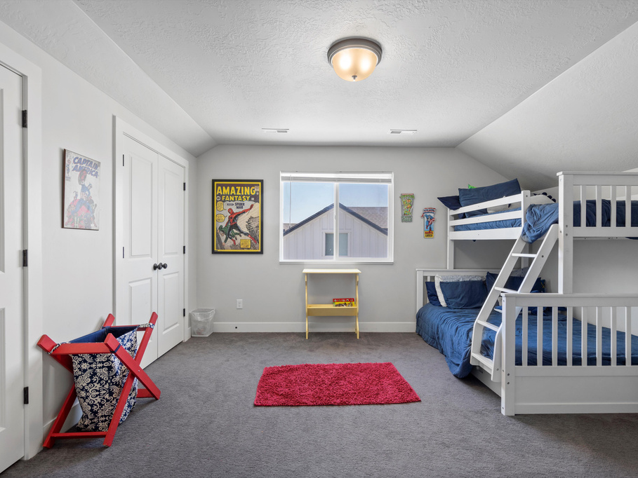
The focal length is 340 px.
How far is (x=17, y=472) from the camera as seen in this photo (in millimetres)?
1650

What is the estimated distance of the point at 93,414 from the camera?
197 centimetres

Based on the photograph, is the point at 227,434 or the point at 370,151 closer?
the point at 227,434

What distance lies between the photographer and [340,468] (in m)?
1.67

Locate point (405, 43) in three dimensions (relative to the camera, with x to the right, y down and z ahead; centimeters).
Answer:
(51, -116, 200)

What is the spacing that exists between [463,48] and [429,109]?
3.20ft

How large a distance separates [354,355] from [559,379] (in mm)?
1691

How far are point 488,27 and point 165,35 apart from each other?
1799 millimetres

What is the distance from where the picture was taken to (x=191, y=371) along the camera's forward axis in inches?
115

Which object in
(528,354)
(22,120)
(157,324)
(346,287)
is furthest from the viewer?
(346,287)

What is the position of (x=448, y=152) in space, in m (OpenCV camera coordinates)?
(1.63, -1.09, 4.25)

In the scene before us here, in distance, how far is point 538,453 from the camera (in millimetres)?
1758

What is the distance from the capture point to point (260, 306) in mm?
4210

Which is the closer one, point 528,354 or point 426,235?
point 528,354

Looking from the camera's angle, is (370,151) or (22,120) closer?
(22,120)

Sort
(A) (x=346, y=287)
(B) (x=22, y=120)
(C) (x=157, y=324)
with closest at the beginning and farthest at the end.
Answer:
(B) (x=22, y=120), (C) (x=157, y=324), (A) (x=346, y=287)

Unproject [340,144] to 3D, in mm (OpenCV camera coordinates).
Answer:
(271, -1166, 4160)

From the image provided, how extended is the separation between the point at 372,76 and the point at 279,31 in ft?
2.56

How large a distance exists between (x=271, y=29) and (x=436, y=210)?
303cm

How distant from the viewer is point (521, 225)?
9.18ft

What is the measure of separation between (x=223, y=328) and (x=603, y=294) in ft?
12.1

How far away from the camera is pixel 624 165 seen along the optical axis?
2889 mm

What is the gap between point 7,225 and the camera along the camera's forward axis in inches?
64.9
